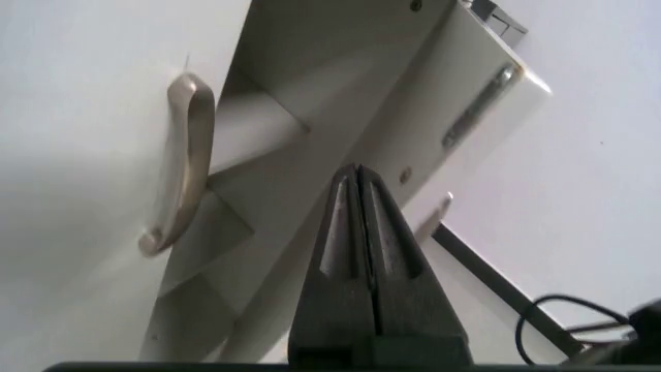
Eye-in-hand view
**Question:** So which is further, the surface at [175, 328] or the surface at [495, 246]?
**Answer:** The surface at [495, 246] is further away.

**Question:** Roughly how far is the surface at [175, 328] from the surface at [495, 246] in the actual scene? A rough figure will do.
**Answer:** About 92 centimeters apart.

